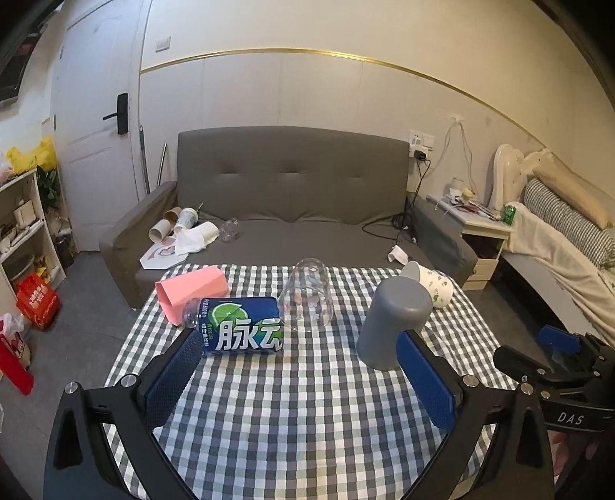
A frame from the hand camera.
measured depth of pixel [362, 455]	17.1 centimetres
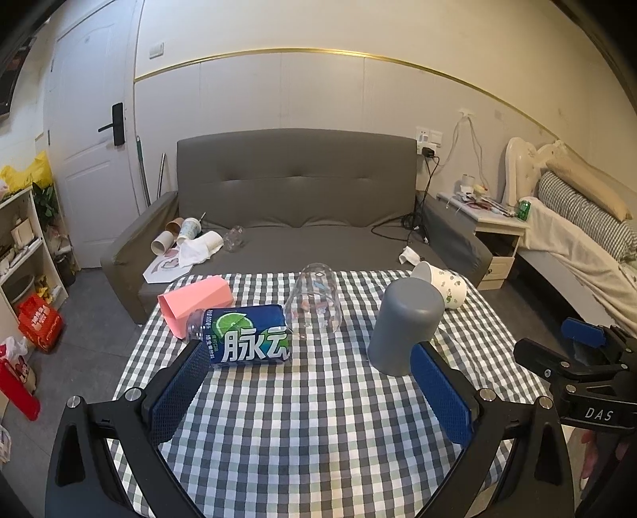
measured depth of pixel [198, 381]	9.1 centimetres
